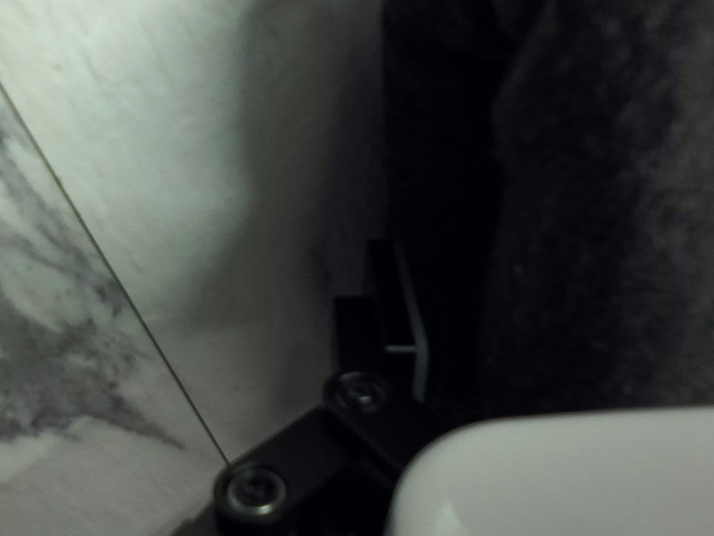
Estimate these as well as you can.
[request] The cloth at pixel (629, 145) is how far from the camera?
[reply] 3.6 in
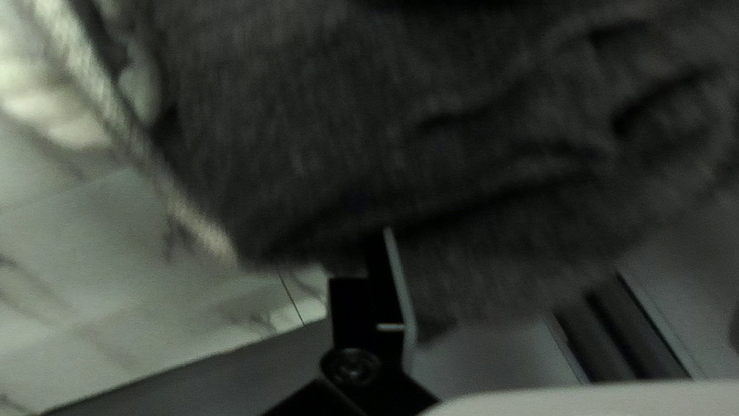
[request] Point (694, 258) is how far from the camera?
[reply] 15.6 in
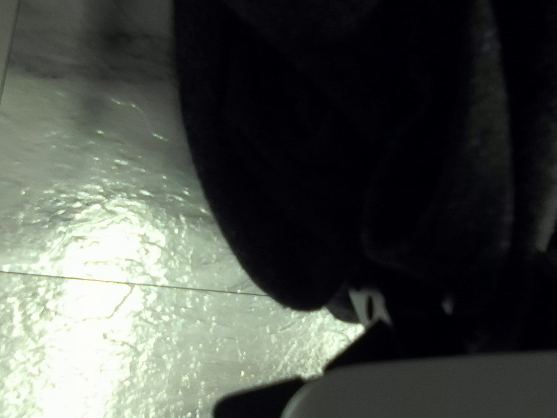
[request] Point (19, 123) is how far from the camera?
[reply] 5.7 in
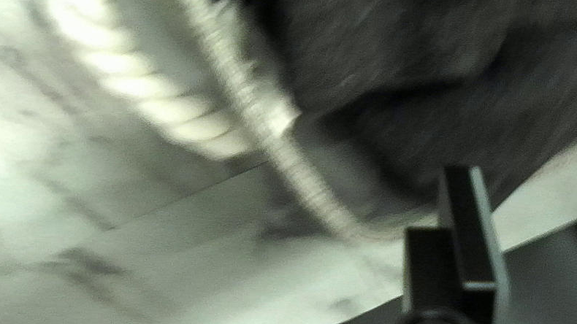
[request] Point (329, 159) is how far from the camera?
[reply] 10.8 in
